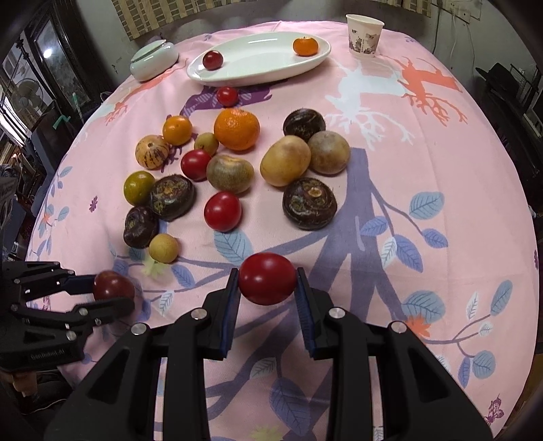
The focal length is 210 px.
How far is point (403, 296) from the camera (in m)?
0.128
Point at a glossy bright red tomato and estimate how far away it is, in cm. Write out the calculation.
Position in the image: (266, 278)
Edge pixels: (238, 279), (296, 279)
Apparent size = 296 - 238 = 58 px
Real size ≈ 3.1 cm
Depth = focal length * real size / apparent size = 210 * 3.1 / 58 = 11.2 cm
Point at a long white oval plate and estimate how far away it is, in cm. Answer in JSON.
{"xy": [268, 73], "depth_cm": 22.1}
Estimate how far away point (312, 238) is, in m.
0.161
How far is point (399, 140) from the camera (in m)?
0.182
